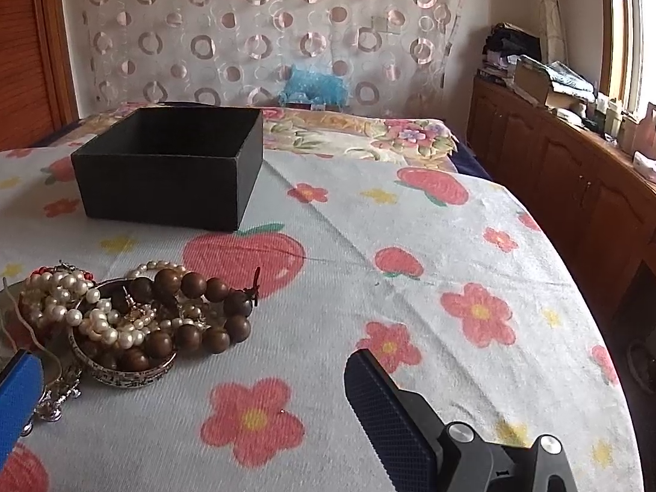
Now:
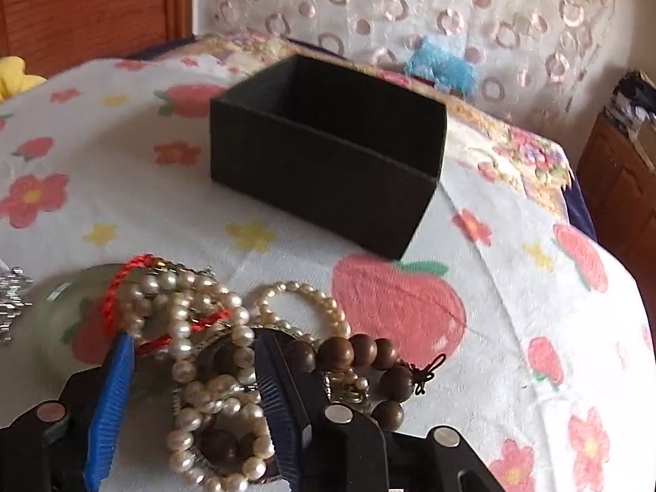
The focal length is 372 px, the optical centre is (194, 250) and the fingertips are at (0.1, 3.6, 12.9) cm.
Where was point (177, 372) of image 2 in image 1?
[69, 335]
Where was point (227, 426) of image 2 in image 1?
[107, 348]
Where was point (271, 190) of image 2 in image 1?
[128, 210]
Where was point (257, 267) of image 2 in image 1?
[125, 261]
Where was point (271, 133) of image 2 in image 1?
[117, 167]
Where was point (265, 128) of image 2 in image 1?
[112, 165]
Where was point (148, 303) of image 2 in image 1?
[44, 290]
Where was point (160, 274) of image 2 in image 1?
[47, 275]
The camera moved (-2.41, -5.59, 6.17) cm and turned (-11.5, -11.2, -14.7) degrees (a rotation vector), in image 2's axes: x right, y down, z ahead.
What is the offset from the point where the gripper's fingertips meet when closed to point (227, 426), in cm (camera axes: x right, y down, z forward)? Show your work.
In image 1: (107, 348)
Lens distortion: large, but it mostly cancels out here
Corrected for the turn = (107, 348) rotated by (11.5, 11.2, 14.7) degrees = (171, 255)
Shift in y = 255 - 426 = -171 px
Pixels from centre = 255 - 250 = 5 px
Depth = (focal length × move down - pixels from centre × move ahead) / shift = (372 × (-5.59) - 5 × 6.17) / (-171) = (-2079.48 - 30.85) / (-171) = -2110.33 / (-171) = 12.3 cm
Right of the camera ≈ 1.2 cm
Down from the camera ≈ 6.3 cm
Offset = (right, down, depth) - fingertips = (1.2, 6.3, 12.3) - (0.1, 3.6, 12.9) = (1.1, 2.7, -0.6) cm
Between the fingers? no
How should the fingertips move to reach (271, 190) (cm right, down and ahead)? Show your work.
In image 1: (128, 210)
Lens distortion: small
Corrected for the turn = (128, 210) rotated by (11.5, 11.2, 14.7) degrees = (222, 127)
Shift in y = 127 - 190 = -63 px
Pixels from centre = 127 - 250 = -123 px
Depth = (focal length × move down - pixels from centre × move ahead) / shift = (372 × (-5.59) - (-123) × 6.17) / (-63) = (-2079.48 - (-758.91)) / (-63) = -1320.57 / (-63) = 21.0 cm
Right of the camera = (x - centre x) × depth / focal length = (271 - 194) × 21.0 / 372 = 4.3 cm
Down from the camera = (y - centre y) × depth / focal length = (190 - 250) × 21.0 / 372 = -3.4 cm
Offset = (right, down, depth) - fingertips = (4.3, -3.4, 21.0) - (0.1, 3.6, 12.9) = (4.2, -7.0, 8.1) cm
Between the fingers? no
